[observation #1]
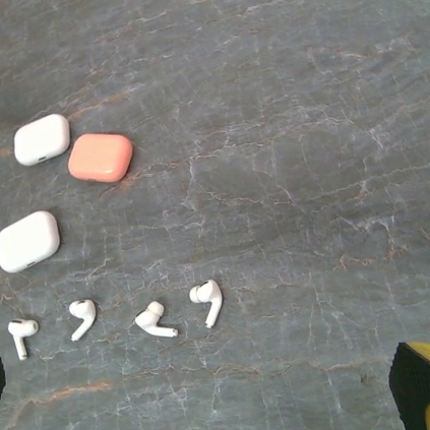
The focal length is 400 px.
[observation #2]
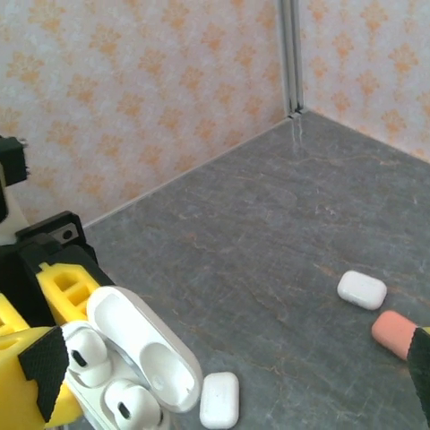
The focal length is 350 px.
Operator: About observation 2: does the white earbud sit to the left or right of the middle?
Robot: Left.
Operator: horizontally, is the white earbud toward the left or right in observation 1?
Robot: Left.
